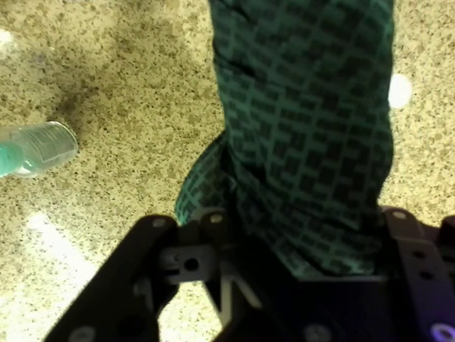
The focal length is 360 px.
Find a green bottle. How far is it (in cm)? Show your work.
Position in the image: (24, 149)
Edge pixels: (17, 126), (24, 177)
Size in pixels = √((24 - 17)² + (177 - 126)²) = 51 px
Actual size ≈ 3.6 cm
Distance from the camera = focal length · actual size / size in pixels = 360 · 3.6 / 51 = 25.4 cm
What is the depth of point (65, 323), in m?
0.079
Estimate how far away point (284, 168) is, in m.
0.106
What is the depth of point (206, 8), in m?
0.320
